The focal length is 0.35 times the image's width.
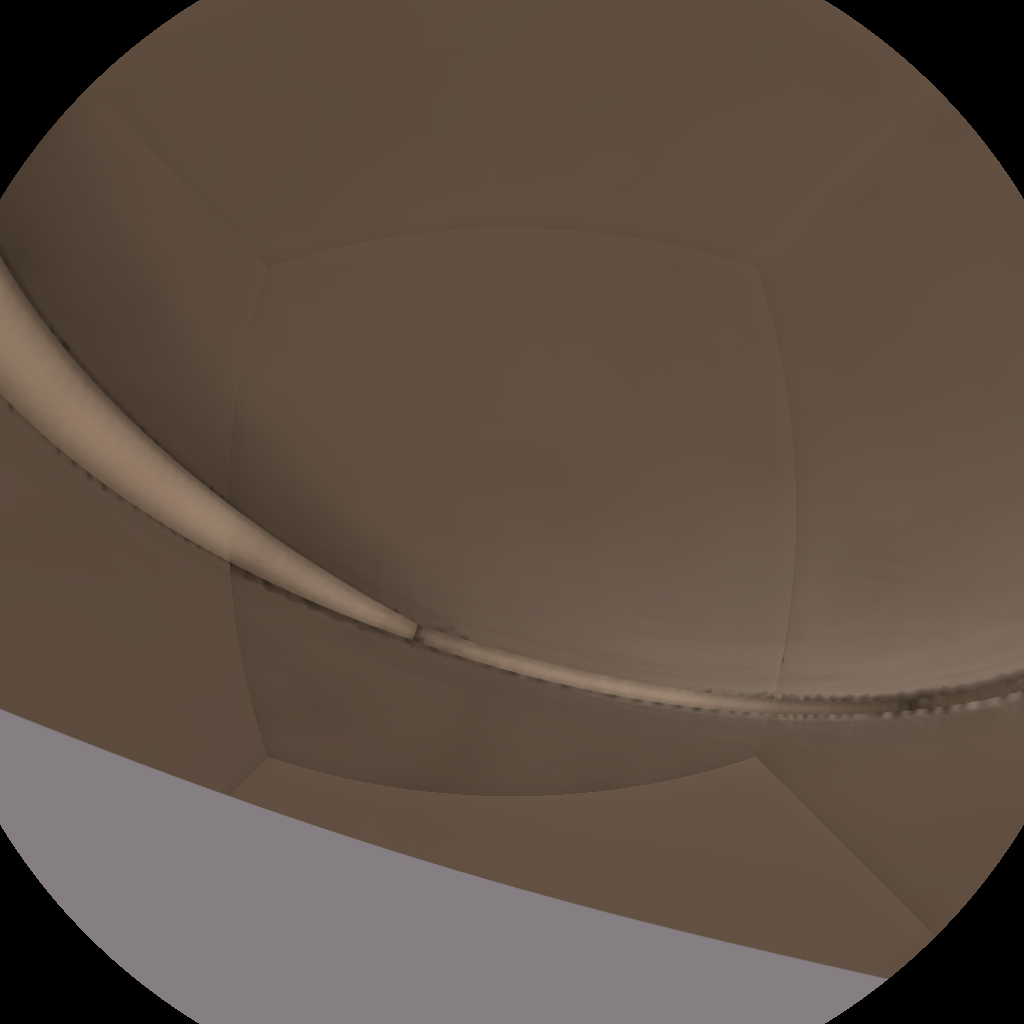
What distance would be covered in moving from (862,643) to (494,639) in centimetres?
113.9

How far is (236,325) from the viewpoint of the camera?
0.118m

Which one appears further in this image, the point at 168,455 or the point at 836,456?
the point at 168,455

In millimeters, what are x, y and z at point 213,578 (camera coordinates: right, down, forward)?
(-112, 25, 102)

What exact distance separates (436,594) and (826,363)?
632 millimetres

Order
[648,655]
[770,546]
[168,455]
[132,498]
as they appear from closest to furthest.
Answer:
[770,546] < [132,498] < [168,455] < [648,655]

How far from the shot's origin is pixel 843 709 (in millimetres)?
1584

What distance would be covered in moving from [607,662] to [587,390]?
3.477 feet

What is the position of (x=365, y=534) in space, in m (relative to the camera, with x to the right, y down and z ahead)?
(-0.165, 0.025, 0.384)

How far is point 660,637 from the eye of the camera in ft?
1.512

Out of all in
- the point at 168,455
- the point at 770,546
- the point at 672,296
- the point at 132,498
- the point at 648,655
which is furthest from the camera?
the point at 648,655

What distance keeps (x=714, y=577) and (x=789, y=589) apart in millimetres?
64

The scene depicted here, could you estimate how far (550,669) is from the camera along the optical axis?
187.2cm

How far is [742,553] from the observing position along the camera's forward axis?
182mm

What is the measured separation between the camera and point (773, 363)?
78mm

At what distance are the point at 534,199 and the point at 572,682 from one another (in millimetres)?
2075

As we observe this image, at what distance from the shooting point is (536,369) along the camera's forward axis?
11.3 centimetres

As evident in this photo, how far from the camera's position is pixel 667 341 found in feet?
0.287

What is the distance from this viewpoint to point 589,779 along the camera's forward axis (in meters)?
0.033

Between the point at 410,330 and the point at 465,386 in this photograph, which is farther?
the point at 465,386

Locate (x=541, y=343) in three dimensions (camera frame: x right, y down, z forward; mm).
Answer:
(9, -52, 103)

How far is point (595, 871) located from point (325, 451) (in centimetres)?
24.8

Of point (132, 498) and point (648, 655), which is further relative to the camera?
point (648, 655)
